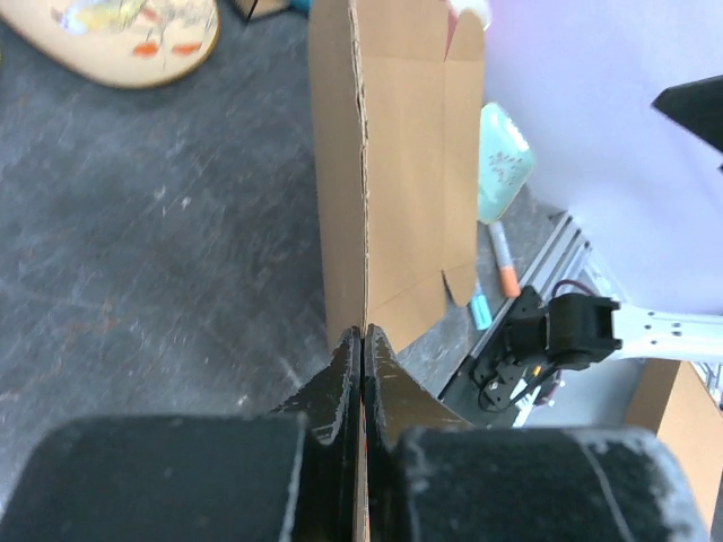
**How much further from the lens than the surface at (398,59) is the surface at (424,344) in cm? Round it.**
15 centimetres

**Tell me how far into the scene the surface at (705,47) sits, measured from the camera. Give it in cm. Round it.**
55 centimetres

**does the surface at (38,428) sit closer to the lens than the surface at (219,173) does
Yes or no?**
Yes

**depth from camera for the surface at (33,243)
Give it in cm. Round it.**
36 centimetres

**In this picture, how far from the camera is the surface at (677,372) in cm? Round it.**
75 centimetres

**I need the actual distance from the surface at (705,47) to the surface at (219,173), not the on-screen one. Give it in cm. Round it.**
61 centimetres

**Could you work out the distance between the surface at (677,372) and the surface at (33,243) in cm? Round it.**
91 centimetres

